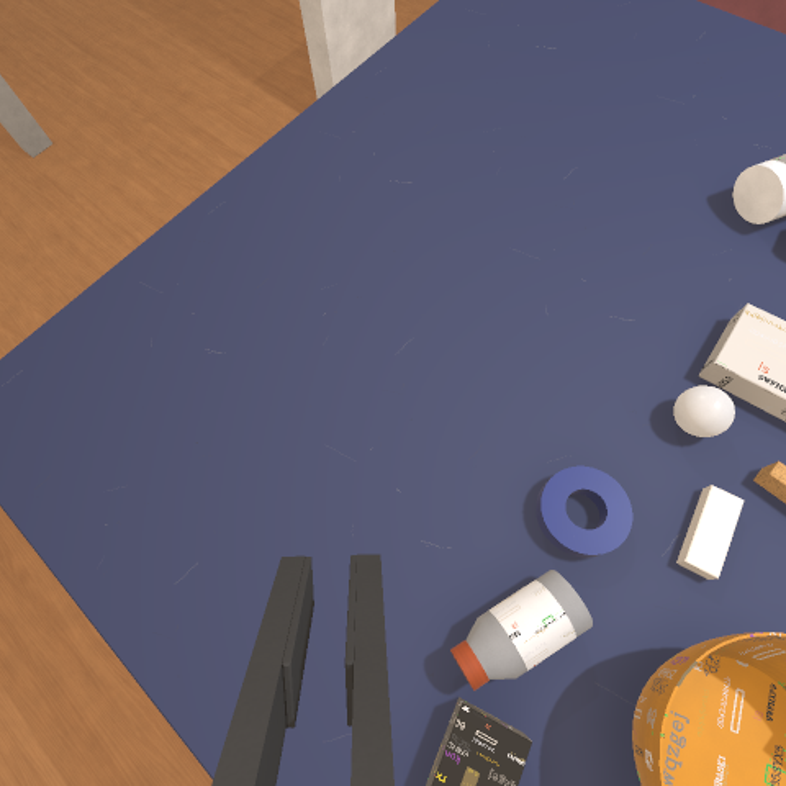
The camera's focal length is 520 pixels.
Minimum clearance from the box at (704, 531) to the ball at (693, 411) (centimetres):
3.9
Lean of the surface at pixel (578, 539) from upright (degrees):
90
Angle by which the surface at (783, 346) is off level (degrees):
0
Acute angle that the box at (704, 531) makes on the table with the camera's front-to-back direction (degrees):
34
